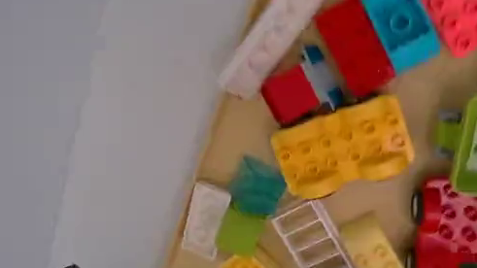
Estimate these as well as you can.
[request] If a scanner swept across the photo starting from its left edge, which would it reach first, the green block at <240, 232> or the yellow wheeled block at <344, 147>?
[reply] the green block
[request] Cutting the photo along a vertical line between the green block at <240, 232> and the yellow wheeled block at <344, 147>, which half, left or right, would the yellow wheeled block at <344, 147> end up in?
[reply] right
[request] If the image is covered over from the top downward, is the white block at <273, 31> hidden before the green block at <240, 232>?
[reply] yes
